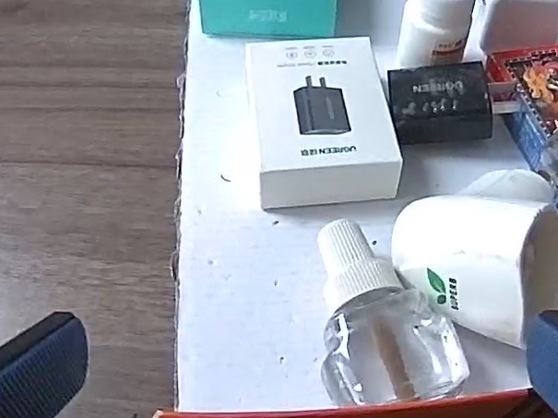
Query: To slide the white adapter to the horizontal centre of the photo, which way should it move, left or right?
Result: left
Query: Tapping the card pack on its left side as the camera sees it: will that move the card pack away from the black charger?
Result: yes
Query: Scanning the photo from the right edge inward, does the white pill bottle near (436, 12) show up earlier than the card pack?
Result: no
Query: Of right or left, which half of the picture lacks the white adapter?
Result: left
Query: If a spotlight crossed the photo starting at the right edge, would it light the black charger after or before lighting the centre?
Result: before
Query: Were the photo reflected across its vertical midline, where would the white pill bottle near (436, 12) end up, left or right?
Result: left
